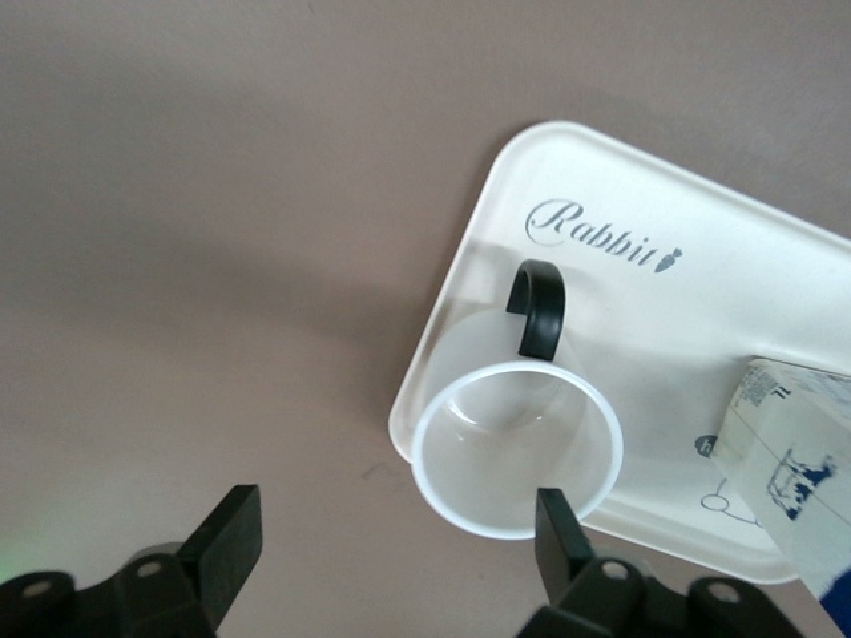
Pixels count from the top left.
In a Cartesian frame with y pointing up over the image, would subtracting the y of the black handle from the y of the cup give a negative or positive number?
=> Negative
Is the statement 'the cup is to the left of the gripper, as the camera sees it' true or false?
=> False
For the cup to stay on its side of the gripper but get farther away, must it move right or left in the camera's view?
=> Right
